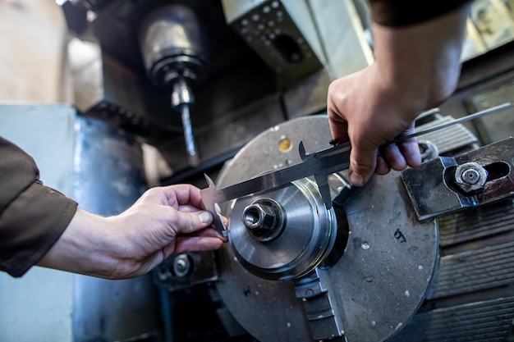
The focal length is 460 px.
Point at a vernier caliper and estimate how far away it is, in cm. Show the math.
Position in the image: (306, 169)
Edges: (205, 203), (513, 105)
Apparent size = sqrt((513 - 205)^2 + (203 - 105)^2) = 323 px
Real size ≈ 29.0 cm
Distance from the camera = focal length * real size / apparent size = 460 * 29.0 / 323 = 41.3 cm
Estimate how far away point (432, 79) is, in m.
0.30
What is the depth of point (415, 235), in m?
0.42
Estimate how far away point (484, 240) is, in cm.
45.7
